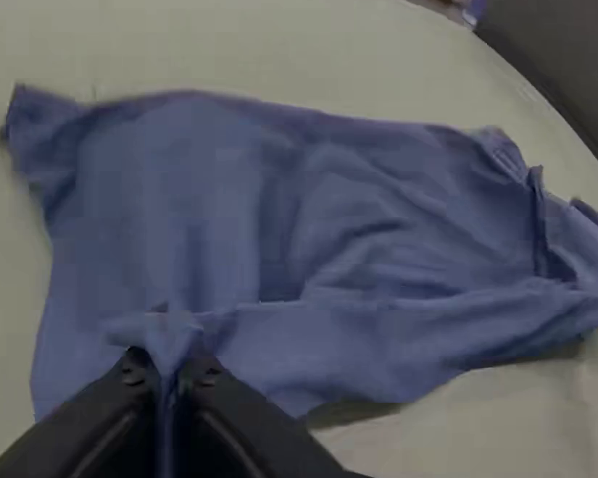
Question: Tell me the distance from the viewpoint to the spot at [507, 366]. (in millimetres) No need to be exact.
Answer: 327 mm

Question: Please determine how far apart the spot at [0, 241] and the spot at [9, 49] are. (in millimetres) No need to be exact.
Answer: 258 mm

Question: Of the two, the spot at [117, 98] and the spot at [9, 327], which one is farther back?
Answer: The spot at [117, 98]

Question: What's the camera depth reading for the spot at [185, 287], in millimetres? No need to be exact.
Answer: 191 mm

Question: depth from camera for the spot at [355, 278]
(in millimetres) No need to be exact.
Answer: 290 mm

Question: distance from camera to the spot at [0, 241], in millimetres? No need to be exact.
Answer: 211 mm

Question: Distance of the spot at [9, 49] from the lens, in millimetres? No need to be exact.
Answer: 322 mm

